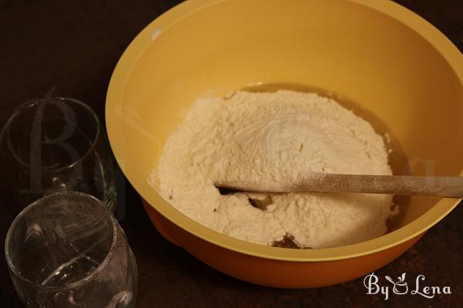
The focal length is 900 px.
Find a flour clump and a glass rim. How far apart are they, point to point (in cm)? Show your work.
Flour clump: at (275, 160), depth ≈ 61.5 cm
Glass rim: at (80, 280), depth ≈ 52.4 cm
Gap in the image plane ≈ 13.7 cm
Depth gap = 61.5 - 52.4 = 9.1 cm
Total distance = sqrt(gap in the image plane^2 + depth gap^2) = sqrt(13.7^2 + 9.1^2) = 16.4 cm
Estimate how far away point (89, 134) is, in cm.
65.6
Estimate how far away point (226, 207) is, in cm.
61.9
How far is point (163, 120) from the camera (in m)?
0.67
